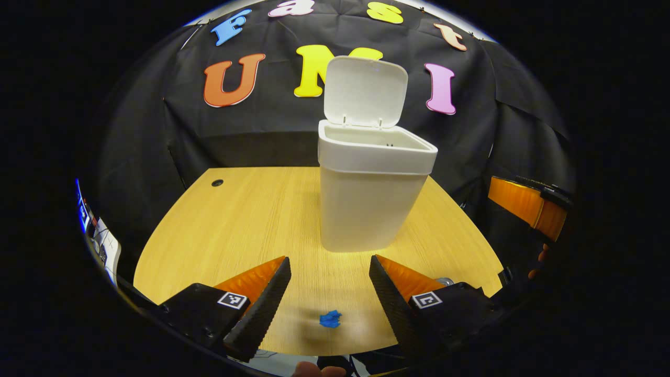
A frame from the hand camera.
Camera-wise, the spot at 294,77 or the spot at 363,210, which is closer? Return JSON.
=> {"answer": "spot at 363,210"}
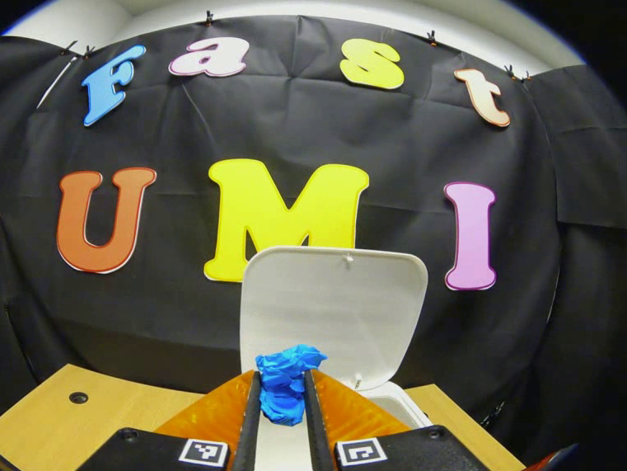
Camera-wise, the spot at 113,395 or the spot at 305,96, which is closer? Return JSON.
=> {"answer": "spot at 113,395"}
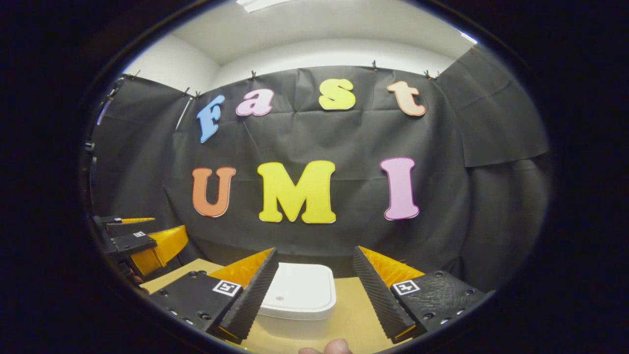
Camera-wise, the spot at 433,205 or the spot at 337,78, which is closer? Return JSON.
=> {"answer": "spot at 433,205"}
